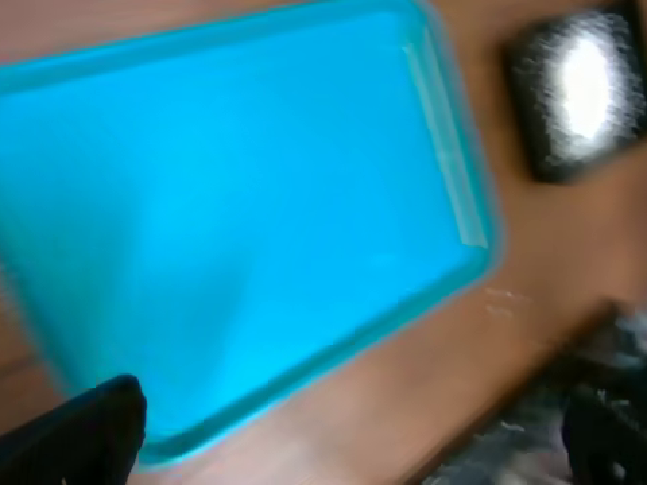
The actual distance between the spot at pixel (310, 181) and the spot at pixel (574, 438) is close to 330 mm.
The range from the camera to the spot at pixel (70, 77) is 319 mm.
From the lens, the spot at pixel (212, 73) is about 360 mm away.
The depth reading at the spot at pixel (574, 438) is 87 mm.
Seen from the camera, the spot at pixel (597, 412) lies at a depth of 79 mm.
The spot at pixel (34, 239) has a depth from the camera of 315 mm.
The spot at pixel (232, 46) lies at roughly 367 mm from the camera.
